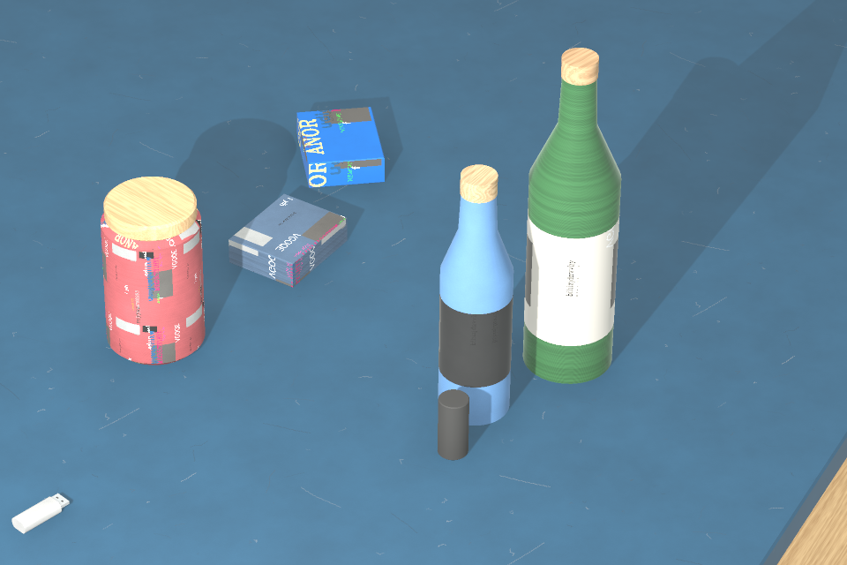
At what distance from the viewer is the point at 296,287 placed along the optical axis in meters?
3.01

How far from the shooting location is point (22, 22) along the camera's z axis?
3363 millimetres

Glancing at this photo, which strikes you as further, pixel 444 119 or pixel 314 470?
pixel 444 119

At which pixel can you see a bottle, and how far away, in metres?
(572, 237), 2.814 metres

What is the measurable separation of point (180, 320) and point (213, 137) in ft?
1.15

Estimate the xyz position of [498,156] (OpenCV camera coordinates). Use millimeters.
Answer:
(69, -116, 3181)

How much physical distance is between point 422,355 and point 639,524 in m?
0.28

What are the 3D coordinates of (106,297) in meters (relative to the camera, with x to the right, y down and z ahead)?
(-0.268, 0.013, 2.903)

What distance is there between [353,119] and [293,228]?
18.1 centimetres

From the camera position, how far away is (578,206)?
110.08 inches

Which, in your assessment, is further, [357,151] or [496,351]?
[357,151]

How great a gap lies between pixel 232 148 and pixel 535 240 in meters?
0.45

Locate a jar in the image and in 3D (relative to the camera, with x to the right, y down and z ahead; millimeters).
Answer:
[153,270], at (-224, -10, 2853)

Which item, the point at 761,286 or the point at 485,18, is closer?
the point at 761,286

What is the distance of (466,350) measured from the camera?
110.68 inches

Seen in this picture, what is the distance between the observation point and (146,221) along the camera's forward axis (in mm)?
2839

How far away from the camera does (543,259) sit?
2.84 metres

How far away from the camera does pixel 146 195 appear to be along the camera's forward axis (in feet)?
9.41

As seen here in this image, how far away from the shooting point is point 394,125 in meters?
3.22
